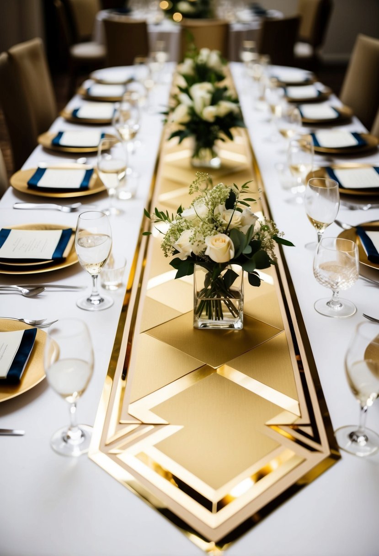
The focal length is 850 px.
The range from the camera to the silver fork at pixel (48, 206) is 2.4 m.
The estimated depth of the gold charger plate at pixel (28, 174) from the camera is 2.6 m.
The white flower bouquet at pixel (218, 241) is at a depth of 1.8 m.
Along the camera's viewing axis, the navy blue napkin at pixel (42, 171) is 2.6 m out.
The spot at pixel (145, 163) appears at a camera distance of 2.8 m.
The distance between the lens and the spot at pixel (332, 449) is 1.6 m.
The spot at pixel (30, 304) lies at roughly 2.0 m from the camera.
